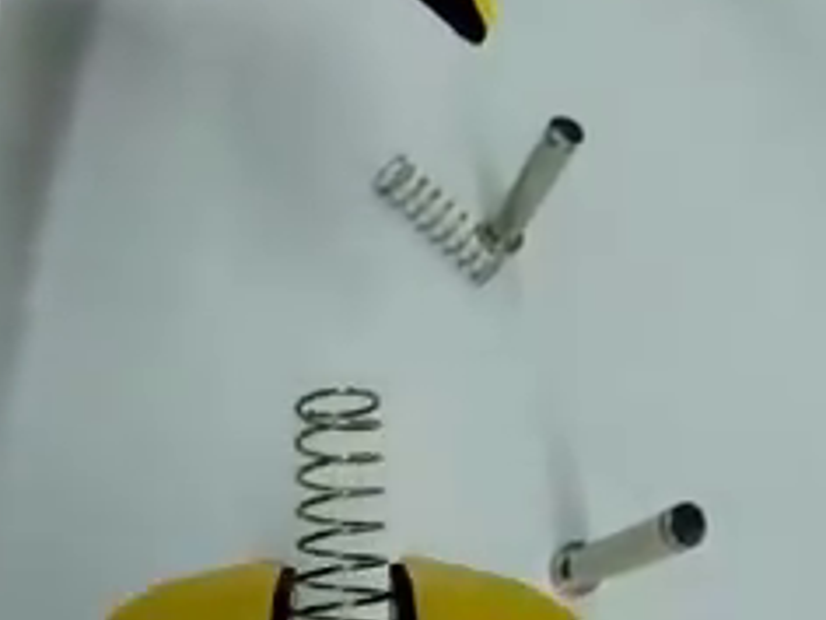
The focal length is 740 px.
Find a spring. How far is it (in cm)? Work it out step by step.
Location: (439, 218)
Edge pixels: (384, 165), (496, 270)
Span in the image = sqrt((496 - 384)^2 + (270 - 165)^2) = 154 px
Actual span: about 5.3 cm
Depth = focal length * actual span / span in the image = 740 * 5.3 / 154 = 25.5 cm
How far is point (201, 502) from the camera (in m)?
0.189
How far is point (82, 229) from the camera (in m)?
0.231
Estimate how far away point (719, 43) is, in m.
0.366
